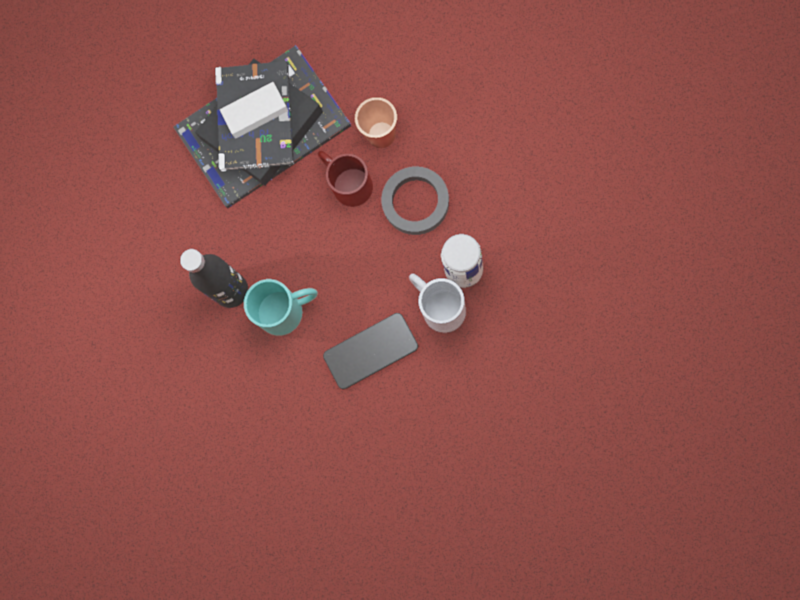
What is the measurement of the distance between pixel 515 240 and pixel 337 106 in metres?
0.374

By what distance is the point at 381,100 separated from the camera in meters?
1.713

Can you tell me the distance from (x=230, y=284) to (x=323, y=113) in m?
0.346

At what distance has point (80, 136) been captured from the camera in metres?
1.840

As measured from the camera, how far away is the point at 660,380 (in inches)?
65.89

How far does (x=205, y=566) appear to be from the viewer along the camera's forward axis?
168.7cm

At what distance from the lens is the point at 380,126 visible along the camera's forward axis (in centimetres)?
178.8

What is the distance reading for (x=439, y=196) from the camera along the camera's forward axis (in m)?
1.736

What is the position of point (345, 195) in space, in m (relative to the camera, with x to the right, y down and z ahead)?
(-0.087, -0.167, 1.705)

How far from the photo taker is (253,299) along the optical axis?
1702 millimetres

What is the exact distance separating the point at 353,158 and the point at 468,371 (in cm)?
38.8

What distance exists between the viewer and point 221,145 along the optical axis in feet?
5.714

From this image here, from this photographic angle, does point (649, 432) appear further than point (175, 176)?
No

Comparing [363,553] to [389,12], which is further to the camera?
[389,12]

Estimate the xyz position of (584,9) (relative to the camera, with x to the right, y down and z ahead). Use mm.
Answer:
(310, -488, 1796)

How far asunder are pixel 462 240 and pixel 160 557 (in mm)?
692
